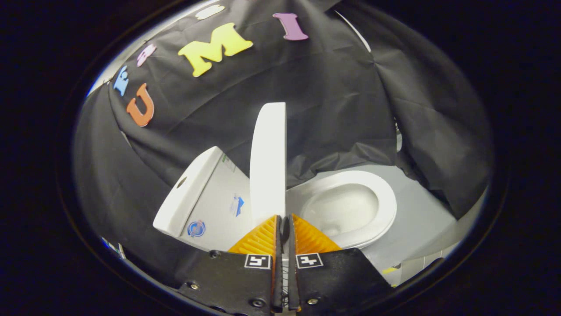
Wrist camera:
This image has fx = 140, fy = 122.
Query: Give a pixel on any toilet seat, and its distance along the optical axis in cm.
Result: (x=385, y=197), 35.3 cm
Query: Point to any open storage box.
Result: open storage box not found
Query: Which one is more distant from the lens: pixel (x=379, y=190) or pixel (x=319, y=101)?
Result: pixel (x=319, y=101)
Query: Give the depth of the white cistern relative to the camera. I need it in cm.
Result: 32.1 cm
